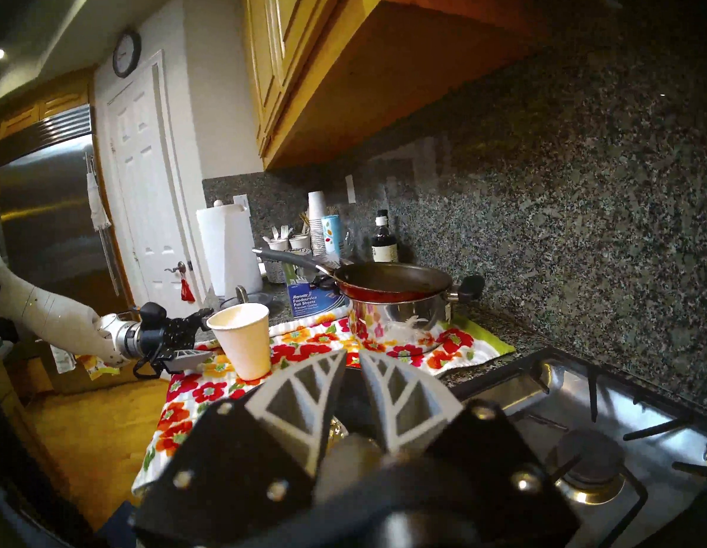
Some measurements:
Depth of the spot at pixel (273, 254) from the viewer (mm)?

569 mm

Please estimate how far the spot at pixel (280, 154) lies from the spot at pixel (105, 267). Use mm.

1769 mm

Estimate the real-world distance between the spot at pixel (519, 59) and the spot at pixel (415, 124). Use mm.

317 mm

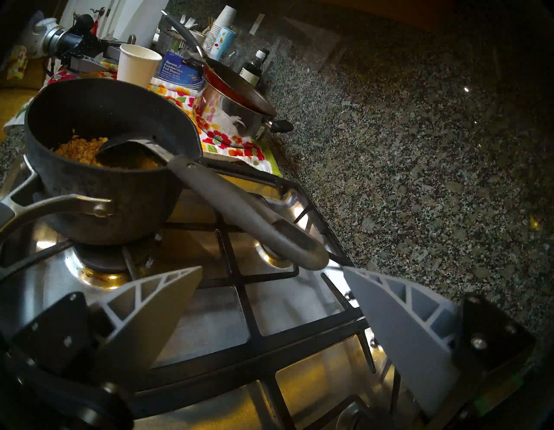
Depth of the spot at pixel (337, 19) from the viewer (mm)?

517 mm

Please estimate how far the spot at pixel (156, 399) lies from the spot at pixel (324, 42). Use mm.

797 mm

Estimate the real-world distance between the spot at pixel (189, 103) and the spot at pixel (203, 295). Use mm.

528 mm

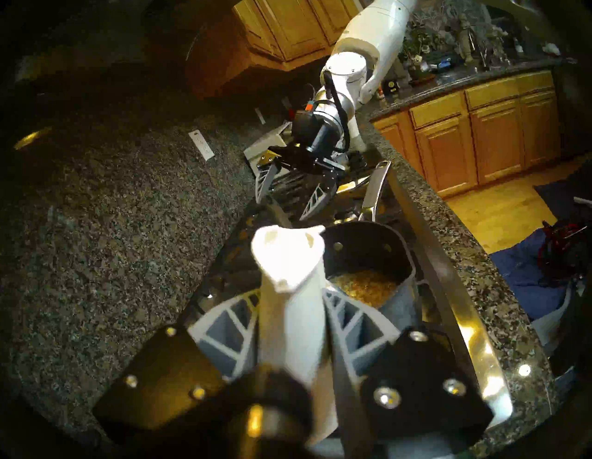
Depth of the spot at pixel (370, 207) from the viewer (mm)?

287 mm

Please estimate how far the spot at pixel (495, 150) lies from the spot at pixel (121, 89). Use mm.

2105 mm

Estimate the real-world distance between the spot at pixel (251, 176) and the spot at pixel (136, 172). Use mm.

609 mm

